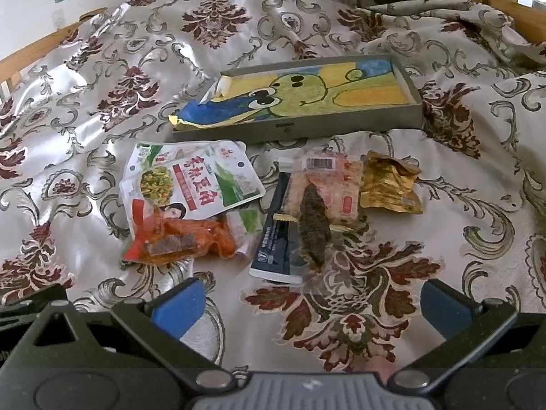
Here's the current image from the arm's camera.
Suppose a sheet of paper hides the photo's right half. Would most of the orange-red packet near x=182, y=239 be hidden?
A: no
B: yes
A: no
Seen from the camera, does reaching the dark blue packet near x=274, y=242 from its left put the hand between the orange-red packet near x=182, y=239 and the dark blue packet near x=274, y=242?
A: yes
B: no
A: yes
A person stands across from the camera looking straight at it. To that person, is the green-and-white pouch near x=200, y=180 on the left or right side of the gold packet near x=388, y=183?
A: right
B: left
A: right
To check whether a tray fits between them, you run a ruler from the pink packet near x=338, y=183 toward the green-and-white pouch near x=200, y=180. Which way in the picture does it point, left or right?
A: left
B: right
A: left
